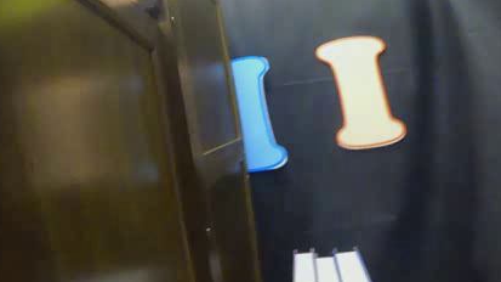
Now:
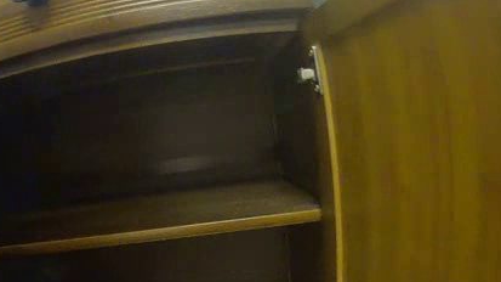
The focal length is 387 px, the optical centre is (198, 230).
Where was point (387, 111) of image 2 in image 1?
[140, 127]
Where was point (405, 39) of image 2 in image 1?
[105, 52]
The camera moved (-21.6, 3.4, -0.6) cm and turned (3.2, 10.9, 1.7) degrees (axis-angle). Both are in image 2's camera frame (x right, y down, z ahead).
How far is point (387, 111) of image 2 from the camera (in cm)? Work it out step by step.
In image 1: (140, 127)
Lens distortion: too large to triangulate
Estimated depth ≈ 23.7 cm
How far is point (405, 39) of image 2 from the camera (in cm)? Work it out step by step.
In image 1: (105, 52)
Lens distortion: too large to triangulate
Estimated depth ≈ 18.6 cm
